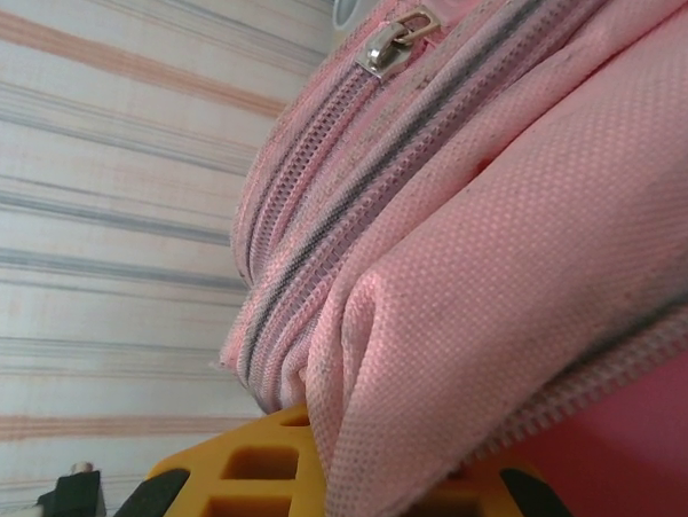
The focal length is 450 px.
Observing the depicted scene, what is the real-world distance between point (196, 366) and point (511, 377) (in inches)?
28.03

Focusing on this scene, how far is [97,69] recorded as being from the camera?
0.627m

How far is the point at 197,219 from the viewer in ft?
2.290

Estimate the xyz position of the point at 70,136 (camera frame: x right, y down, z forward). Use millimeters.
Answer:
(-380, -168, 617)

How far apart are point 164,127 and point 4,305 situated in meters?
0.326

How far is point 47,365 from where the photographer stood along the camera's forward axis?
617 mm

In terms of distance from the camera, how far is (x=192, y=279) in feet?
2.290

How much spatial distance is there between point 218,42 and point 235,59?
0.034 metres

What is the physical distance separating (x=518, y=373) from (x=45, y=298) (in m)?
0.704

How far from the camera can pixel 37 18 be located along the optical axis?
590 millimetres

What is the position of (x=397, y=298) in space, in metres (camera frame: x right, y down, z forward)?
(0.007, 0.005, 0.060)

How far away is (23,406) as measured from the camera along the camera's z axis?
60.7 cm

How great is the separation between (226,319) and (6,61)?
0.458m

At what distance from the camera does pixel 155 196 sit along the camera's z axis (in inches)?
26.34

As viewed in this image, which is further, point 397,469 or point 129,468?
point 129,468

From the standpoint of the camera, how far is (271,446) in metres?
0.071

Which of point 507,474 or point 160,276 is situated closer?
point 507,474

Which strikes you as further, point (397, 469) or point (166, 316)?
point (166, 316)

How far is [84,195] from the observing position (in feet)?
2.060

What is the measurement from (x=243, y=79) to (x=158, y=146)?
173 mm

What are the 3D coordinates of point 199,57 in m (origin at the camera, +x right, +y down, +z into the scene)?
(-0.223, -0.309, 0.687)
